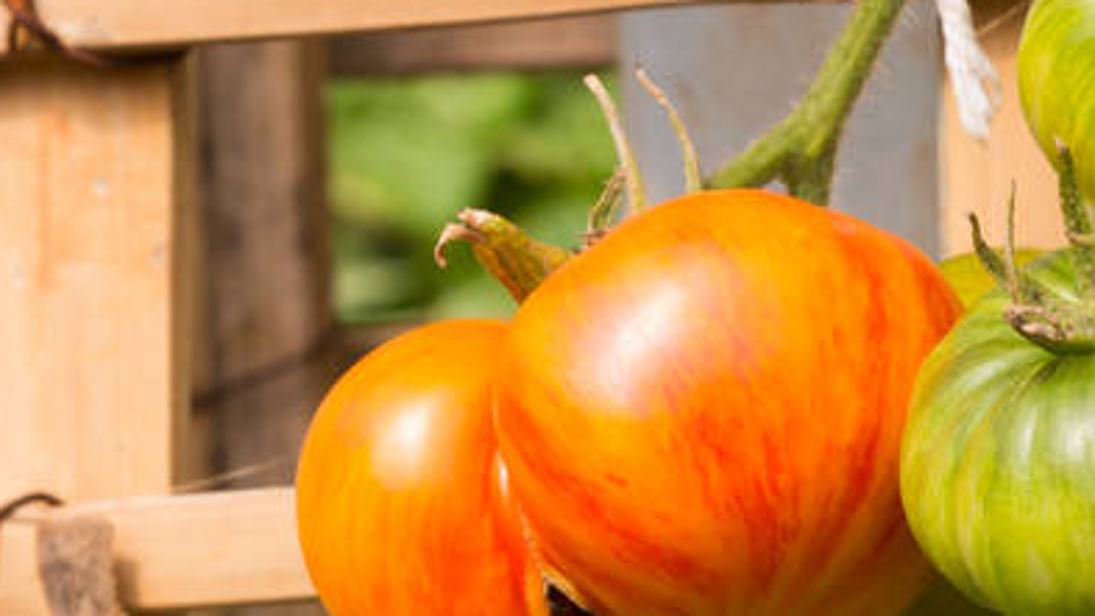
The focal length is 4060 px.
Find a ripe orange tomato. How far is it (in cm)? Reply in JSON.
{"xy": [633, 469], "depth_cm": 48.0}
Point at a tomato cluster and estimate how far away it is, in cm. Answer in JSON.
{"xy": [1012, 592], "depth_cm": 46.8}
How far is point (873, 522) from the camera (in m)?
0.499
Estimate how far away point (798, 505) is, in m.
0.488
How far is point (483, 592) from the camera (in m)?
0.506
